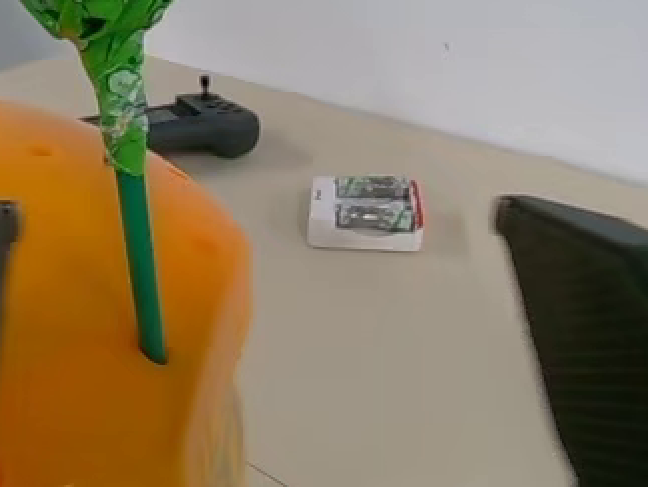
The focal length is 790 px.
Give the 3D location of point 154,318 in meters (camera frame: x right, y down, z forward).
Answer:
(-0.025, 0.011, 0.117)

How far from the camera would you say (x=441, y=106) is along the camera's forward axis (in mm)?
662

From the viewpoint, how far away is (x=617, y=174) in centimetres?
60.7

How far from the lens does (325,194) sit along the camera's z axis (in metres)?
0.53

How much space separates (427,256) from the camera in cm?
49.8

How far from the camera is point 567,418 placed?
3.57 inches

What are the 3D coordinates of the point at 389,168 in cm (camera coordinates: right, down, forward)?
(4.9, -5.8, 61.2)

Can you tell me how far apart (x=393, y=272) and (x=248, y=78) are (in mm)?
354

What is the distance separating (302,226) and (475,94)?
0.21 meters

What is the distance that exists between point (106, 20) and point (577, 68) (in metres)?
0.54

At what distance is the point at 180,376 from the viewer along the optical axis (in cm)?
12.1

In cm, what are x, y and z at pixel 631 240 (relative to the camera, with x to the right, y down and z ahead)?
(3.0, 0.0, 8.2)

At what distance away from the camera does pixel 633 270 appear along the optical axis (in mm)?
78

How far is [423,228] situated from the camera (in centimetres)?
52.8

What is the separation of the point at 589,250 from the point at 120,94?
0.06 meters

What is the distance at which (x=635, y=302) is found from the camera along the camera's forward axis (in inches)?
3.01
